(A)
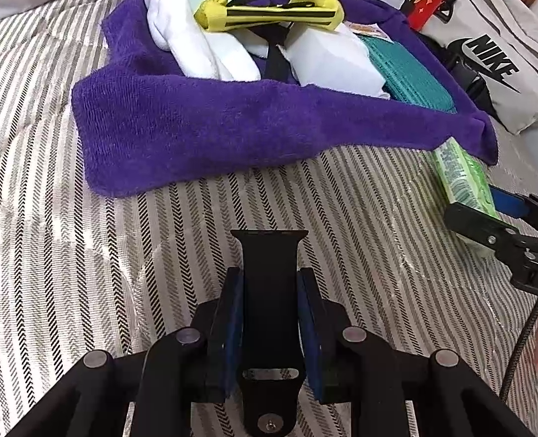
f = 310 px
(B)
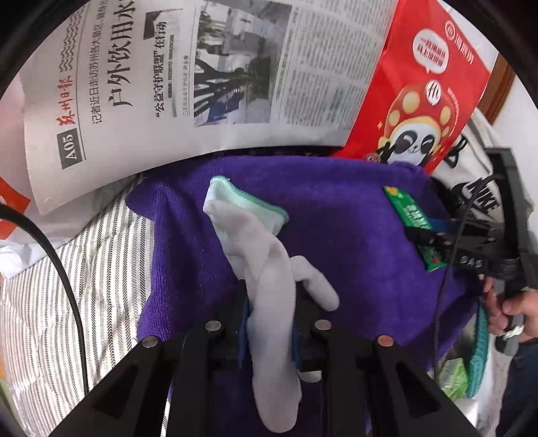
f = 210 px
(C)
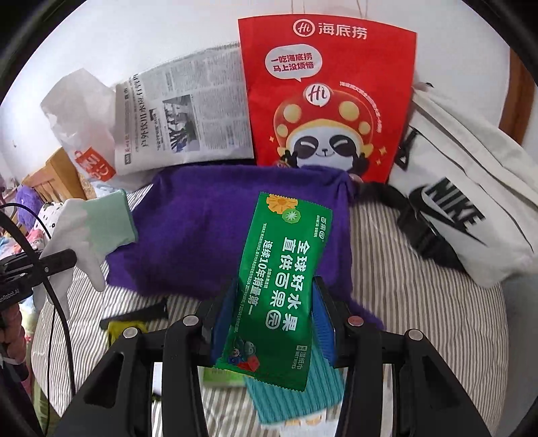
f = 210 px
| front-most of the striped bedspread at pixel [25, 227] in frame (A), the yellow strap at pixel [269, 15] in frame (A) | The striped bedspread |
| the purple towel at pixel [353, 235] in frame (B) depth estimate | 184 mm |
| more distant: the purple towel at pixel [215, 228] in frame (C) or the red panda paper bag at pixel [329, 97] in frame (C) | The purple towel |
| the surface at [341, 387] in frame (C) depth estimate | 141 mm |
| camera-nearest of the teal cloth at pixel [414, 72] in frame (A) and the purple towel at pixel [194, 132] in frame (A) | The purple towel |
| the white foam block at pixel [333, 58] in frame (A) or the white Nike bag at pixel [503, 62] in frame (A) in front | The white foam block |
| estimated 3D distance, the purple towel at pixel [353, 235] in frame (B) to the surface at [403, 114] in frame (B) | 156 mm |
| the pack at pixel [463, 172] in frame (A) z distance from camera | 183 mm |
